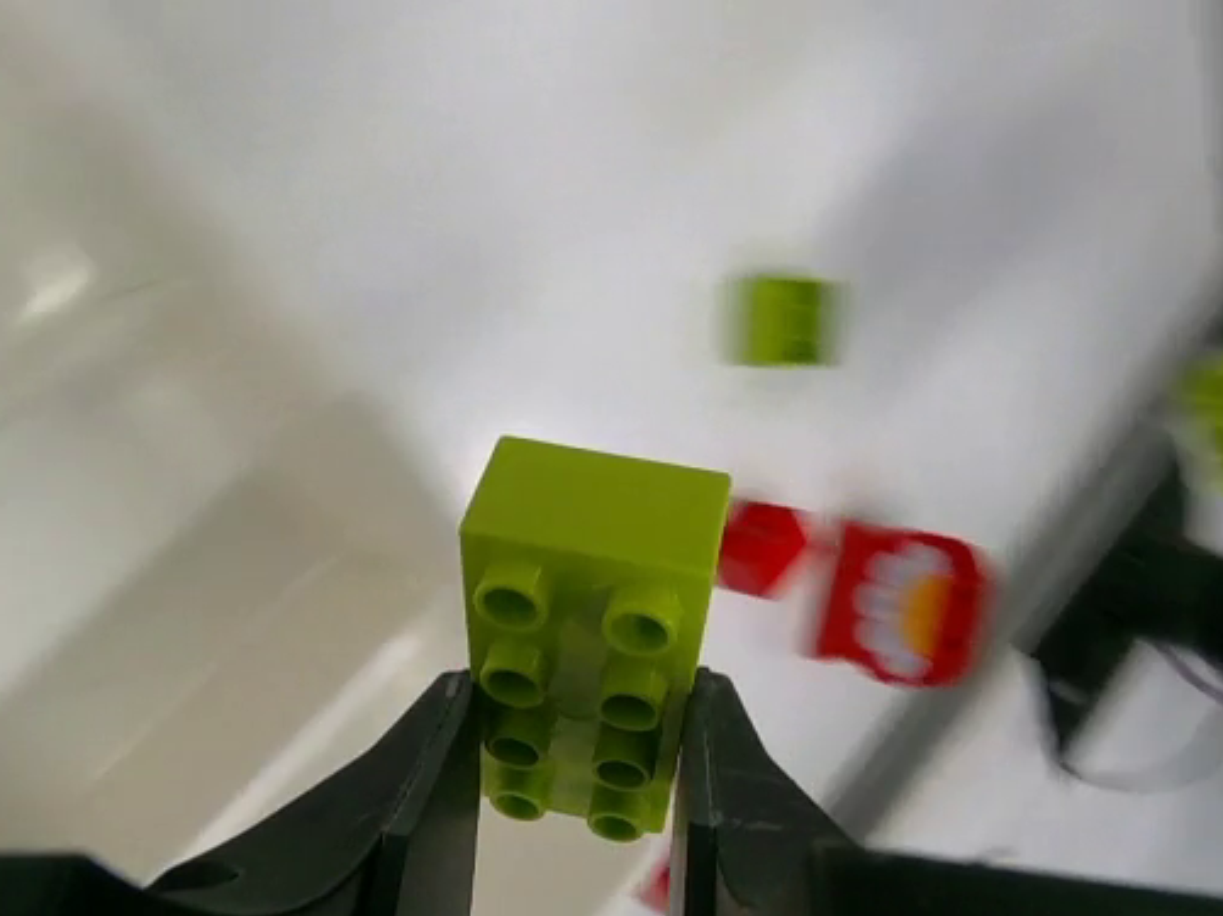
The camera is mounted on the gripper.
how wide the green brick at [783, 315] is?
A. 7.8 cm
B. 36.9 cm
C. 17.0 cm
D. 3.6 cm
D
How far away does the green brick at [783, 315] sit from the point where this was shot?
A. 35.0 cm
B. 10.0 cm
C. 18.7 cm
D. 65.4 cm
A
